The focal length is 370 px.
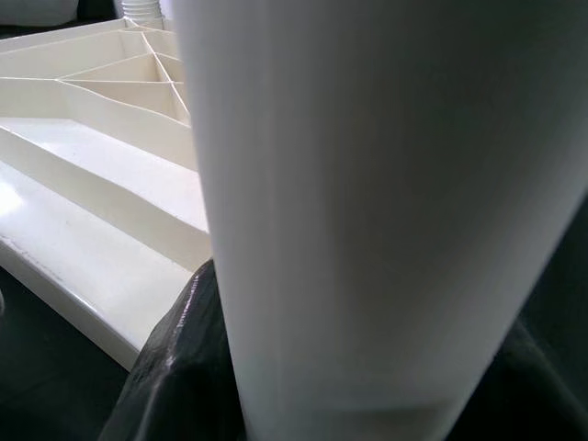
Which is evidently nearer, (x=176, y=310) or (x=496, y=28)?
(x=496, y=28)

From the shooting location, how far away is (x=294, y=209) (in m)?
0.053

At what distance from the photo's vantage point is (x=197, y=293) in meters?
0.064

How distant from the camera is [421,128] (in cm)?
4.5

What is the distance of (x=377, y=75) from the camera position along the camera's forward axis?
0.044 metres

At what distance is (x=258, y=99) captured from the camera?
4.9 centimetres

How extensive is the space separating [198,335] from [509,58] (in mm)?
56

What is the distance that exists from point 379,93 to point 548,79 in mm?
19

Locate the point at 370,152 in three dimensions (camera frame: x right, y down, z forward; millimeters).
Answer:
(10, -8, 47)

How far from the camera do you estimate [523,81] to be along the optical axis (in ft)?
0.139

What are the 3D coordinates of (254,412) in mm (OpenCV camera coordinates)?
(-6, 32, 59)

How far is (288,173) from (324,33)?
1.8 cm

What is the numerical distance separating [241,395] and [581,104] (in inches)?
2.44

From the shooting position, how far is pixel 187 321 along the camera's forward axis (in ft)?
0.196

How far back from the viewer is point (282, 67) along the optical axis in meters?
0.046

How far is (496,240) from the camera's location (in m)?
0.052

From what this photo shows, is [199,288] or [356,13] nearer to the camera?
[356,13]

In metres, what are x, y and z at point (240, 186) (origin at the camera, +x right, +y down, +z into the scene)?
(-0.008, -0.004, 0.056)

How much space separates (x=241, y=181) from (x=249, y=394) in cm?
3.4
